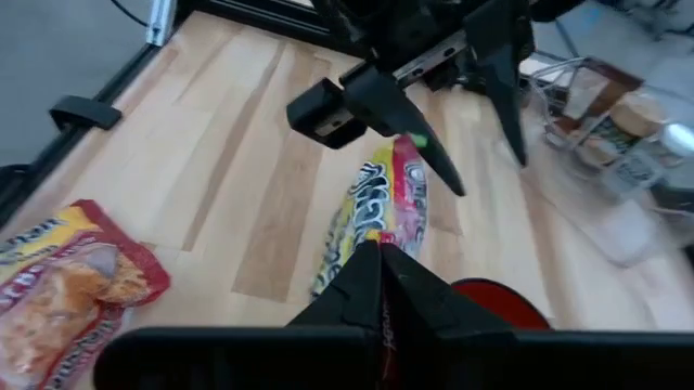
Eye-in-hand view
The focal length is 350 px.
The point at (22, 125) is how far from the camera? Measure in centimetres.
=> The point at (22, 125) lies at roughly 128.6 cm from the camera.
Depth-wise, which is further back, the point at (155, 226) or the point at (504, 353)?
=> Between the point at (504, 353) and the point at (155, 226), the one that lies farther from the camera is the point at (155, 226).
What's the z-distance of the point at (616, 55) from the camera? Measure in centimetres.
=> The point at (616, 55) lies at roughly 318.5 cm from the camera.
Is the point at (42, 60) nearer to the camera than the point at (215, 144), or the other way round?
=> Looking at the point at (215, 144) and the point at (42, 60), the camera sits closer to the point at (215, 144).
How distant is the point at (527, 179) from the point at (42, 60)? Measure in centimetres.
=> The segment joining the point at (42, 60) and the point at (527, 179) has a length of 193.1 cm.
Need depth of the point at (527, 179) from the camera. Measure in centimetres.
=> The distance from the camera to the point at (527, 179) is 47.6 cm.
